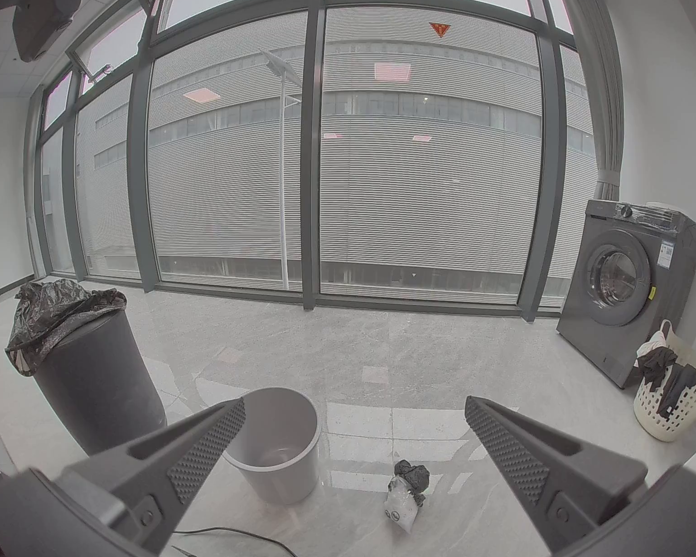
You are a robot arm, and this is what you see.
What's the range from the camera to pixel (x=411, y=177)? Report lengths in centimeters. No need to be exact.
128 cm.

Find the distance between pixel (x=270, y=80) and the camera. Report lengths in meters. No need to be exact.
1.16 m.

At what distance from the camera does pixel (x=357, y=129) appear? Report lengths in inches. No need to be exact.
48 in.

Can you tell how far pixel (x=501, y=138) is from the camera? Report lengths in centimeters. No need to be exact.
114 cm.

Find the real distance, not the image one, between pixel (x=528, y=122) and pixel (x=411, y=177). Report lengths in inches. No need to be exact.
34 in.

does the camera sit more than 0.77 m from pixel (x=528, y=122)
Yes.

